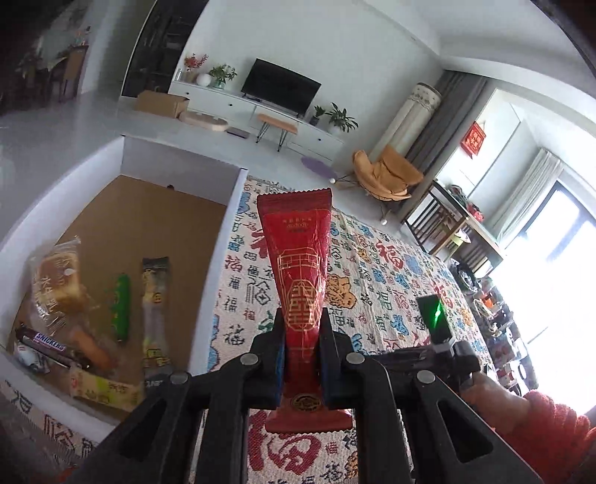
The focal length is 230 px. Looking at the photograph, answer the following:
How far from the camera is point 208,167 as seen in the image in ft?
1.32

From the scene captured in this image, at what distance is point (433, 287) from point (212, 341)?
0.73 metres

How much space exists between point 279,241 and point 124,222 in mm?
352

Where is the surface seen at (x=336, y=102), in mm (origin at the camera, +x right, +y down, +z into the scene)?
(442, -1937, 2394)

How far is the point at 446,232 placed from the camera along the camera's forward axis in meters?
2.04

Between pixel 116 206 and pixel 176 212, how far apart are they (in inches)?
4.95

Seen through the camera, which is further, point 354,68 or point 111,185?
point 354,68

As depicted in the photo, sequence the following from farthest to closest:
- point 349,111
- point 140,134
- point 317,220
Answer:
point 349,111
point 140,134
point 317,220

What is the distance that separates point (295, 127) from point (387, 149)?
1155mm

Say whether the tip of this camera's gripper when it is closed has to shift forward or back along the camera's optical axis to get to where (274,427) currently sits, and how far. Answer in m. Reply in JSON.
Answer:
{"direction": "back", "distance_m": 0.051}

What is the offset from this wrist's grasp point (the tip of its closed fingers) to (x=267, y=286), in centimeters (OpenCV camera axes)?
(-5.8, 1.6, 26.1)

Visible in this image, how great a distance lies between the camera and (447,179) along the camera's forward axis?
90.64 inches

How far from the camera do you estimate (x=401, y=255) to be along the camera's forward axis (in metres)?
0.74

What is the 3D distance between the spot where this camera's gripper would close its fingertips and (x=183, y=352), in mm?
199

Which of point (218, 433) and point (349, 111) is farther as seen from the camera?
point (349, 111)

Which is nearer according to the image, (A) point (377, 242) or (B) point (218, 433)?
(B) point (218, 433)

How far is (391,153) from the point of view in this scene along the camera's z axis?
2449 millimetres

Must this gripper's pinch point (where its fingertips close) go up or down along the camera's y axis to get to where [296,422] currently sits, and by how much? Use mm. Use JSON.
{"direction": "down", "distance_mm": 36}

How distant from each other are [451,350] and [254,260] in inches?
13.65

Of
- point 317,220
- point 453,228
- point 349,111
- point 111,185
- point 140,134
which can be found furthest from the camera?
point 349,111

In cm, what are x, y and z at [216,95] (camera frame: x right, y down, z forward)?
(-99.4, -190.3, 208.7)

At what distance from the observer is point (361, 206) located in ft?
7.69

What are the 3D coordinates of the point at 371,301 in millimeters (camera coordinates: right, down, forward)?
(158, 101, 493)

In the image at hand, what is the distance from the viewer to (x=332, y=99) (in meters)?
2.37

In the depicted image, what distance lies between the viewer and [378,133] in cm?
267.9

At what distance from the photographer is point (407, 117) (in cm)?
230.5

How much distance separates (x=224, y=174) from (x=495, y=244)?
311.6cm
